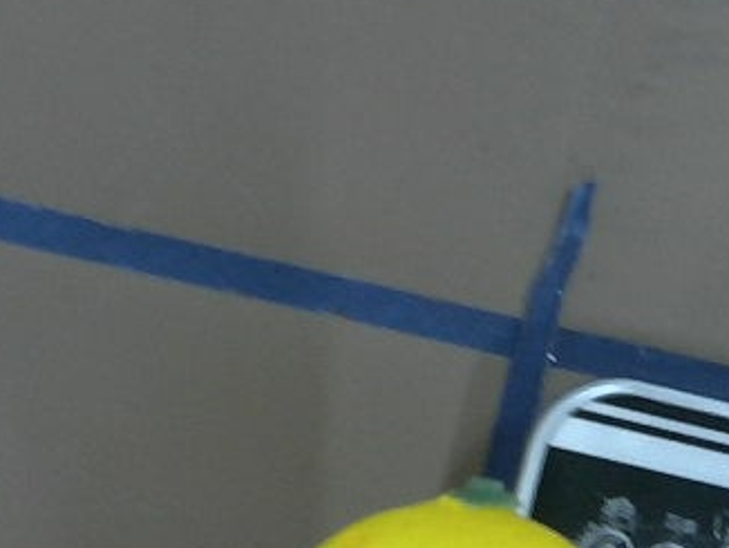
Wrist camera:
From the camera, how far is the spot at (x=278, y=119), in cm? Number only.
23.9

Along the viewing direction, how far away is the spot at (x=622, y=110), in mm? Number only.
243

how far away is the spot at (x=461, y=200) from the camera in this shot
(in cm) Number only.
24.2

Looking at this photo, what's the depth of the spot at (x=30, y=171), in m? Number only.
0.236

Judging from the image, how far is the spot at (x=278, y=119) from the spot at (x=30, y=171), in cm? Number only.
5.6

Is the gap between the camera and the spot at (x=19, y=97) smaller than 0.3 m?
Yes.

